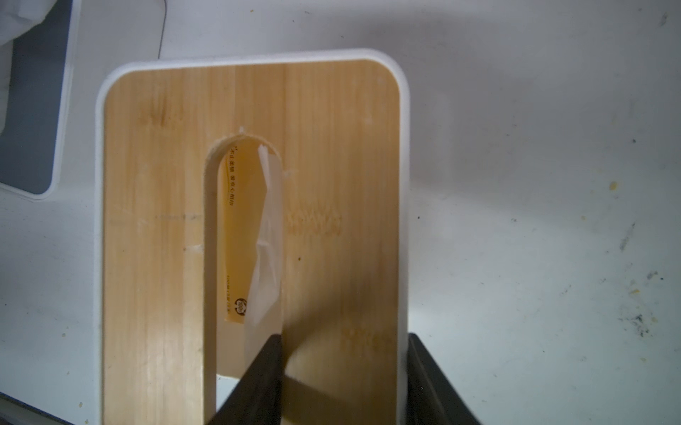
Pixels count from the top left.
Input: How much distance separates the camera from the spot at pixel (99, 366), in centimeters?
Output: Roughly 9.1 centimeters
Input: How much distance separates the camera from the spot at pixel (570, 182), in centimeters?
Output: Roughly 18.7 centimeters
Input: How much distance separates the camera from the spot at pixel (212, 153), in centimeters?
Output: Roughly 9.3 centimeters
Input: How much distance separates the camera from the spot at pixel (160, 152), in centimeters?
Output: Roughly 9.3 centimeters
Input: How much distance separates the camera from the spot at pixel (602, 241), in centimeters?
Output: Roughly 18.8 centimeters
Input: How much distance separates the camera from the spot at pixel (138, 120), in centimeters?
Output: Roughly 9.2 centimeters
